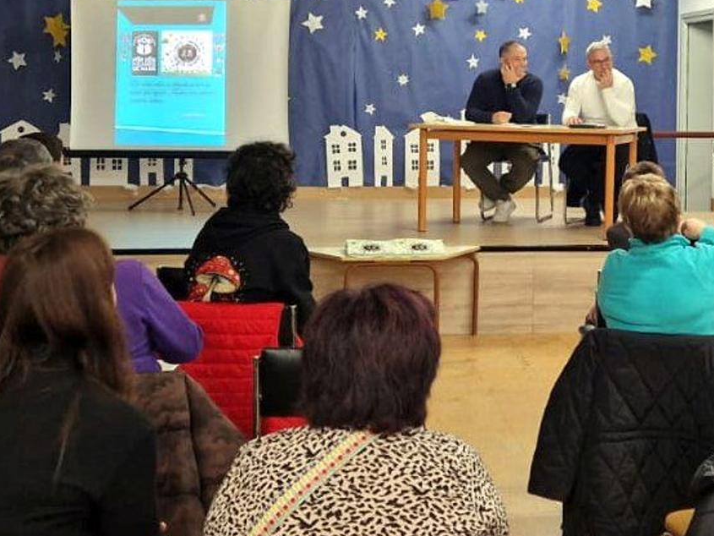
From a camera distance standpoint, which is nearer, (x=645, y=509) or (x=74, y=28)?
(x=645, y=509)

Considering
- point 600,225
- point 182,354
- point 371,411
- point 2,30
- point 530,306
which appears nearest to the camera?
point 371,411

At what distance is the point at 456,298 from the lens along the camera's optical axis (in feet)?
23.5

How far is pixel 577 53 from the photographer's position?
11124 mm

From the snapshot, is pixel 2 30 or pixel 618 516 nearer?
pixel 618 516

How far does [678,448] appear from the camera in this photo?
3.29m

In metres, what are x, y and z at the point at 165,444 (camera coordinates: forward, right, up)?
(2.98, -0.43, -0.39)

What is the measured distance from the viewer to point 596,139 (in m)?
7.62

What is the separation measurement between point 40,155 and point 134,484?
2.46 m

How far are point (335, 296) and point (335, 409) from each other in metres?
0.19

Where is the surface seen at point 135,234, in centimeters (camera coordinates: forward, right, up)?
(781, -129, 19)

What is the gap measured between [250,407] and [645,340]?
126 centimetres

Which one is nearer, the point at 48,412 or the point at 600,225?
the point at 48,412

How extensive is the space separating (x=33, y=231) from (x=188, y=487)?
75 cm

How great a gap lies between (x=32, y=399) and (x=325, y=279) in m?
5.07

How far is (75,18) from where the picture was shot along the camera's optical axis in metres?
10.0

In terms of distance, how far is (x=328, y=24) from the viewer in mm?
10797

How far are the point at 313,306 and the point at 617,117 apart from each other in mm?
4571

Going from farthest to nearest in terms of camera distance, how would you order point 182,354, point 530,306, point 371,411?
1. point 530,306
2. point 182,354
3. point 371,411

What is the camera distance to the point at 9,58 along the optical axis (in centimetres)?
1036

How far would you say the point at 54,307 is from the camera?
2024mm

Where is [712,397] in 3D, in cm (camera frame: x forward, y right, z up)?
(322, 84, -31)

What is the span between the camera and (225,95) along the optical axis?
1009 cm
